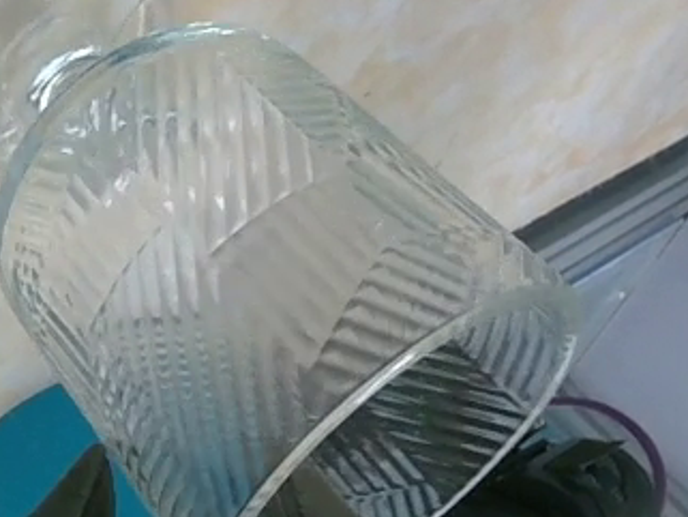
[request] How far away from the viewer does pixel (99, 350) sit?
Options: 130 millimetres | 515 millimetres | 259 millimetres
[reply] 130 millimetres
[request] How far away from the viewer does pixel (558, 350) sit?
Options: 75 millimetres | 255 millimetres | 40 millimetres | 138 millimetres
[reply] 138 millimetres
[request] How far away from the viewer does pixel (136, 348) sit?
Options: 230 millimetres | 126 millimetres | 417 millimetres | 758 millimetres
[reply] 126 millimetres
